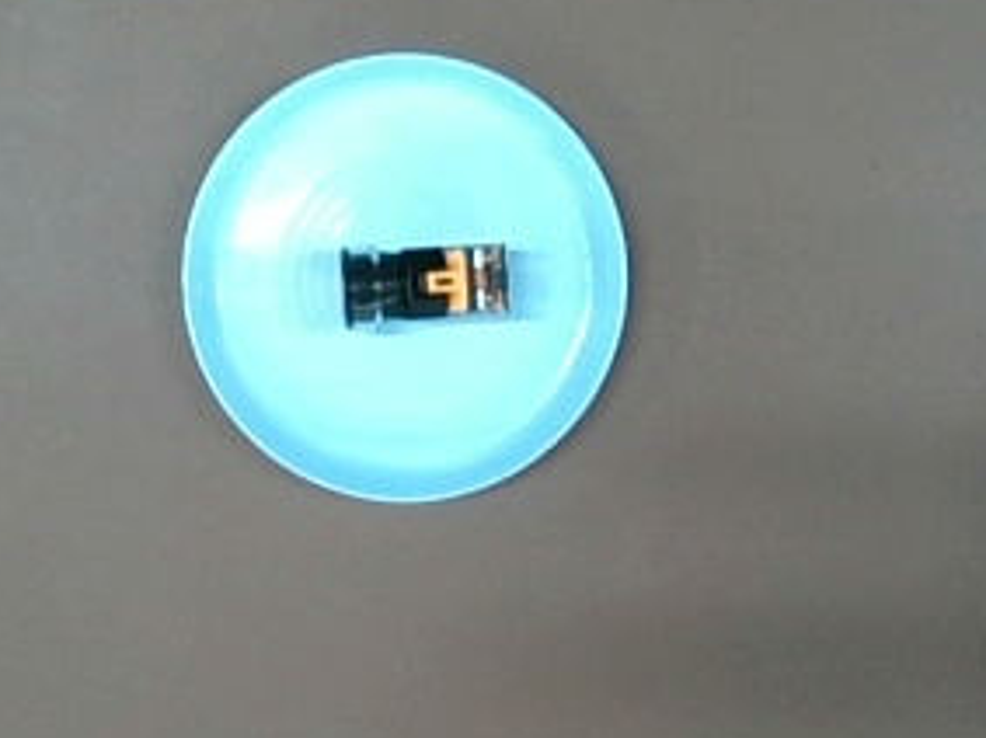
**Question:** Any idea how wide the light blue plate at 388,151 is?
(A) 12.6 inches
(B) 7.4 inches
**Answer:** (B)

